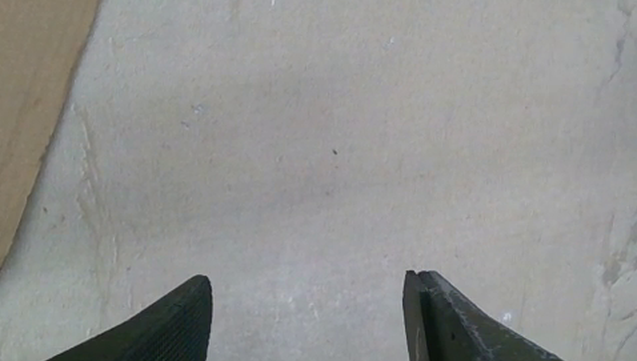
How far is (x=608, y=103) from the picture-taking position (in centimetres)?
31.4

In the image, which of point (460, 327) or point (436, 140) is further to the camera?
point (436, 140)

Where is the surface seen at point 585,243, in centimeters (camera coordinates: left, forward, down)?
(-15.1, 31.4, 3.5)

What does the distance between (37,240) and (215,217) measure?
2.49 inches

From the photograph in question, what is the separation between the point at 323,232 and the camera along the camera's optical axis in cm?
25.0

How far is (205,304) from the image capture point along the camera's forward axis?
5.42 inches

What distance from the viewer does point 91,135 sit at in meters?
0.21

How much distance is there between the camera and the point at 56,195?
8.17 inches

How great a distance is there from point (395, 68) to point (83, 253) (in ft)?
0.49

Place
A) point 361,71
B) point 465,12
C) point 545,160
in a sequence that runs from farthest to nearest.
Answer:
point 545,160 → point 465,12 → point 361,71

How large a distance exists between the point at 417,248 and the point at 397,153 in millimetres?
46

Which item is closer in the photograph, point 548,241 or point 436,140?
point 436,140

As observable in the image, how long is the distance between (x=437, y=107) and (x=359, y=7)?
59mm

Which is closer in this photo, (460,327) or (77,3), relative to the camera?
(460,327)

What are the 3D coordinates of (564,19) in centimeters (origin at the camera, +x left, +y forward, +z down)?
(-13.1, 29.7, -8.5)

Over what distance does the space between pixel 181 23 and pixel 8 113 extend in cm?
6.8

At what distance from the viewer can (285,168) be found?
0.790ft

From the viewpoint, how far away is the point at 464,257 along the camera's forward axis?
0.922 ft

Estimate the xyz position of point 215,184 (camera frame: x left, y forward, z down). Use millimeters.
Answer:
(41, 230, 2)

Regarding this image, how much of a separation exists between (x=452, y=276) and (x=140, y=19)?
18.1cm

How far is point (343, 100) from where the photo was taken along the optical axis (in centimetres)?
24.9

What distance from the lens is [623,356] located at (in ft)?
1.10

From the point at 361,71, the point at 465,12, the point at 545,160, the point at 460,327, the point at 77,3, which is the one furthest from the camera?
the point at 545,160
